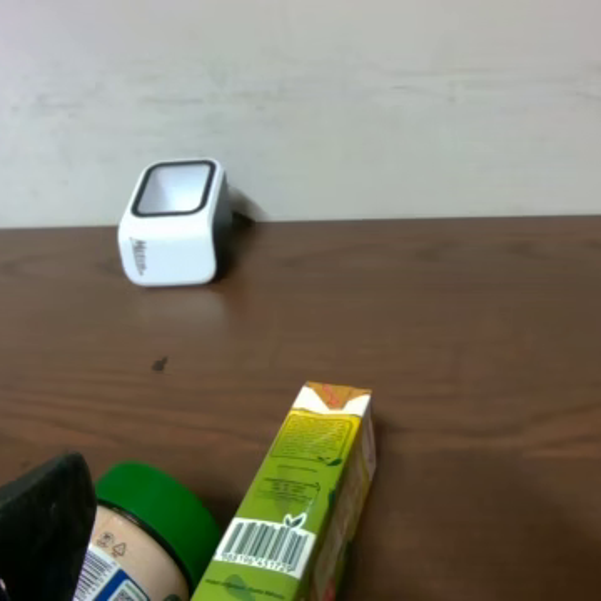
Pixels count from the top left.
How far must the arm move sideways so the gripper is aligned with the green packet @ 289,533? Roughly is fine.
3 cm left.

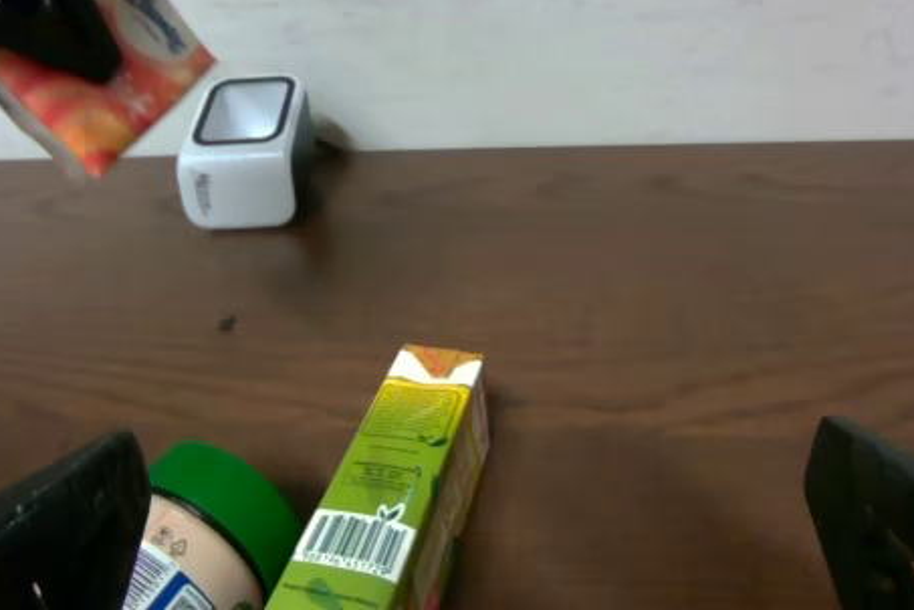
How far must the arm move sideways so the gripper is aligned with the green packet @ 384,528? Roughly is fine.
3 cm left.

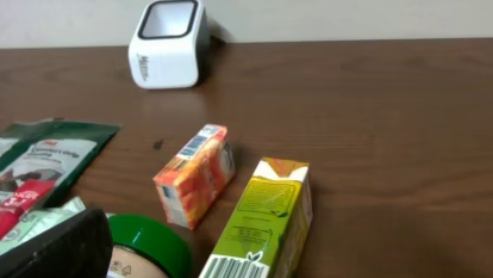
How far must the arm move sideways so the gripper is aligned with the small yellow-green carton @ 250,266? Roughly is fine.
3 cm left.

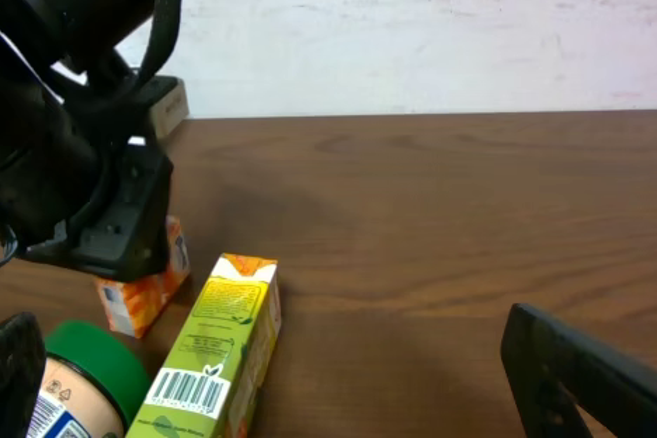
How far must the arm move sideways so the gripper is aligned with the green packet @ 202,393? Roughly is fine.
3 cm left.

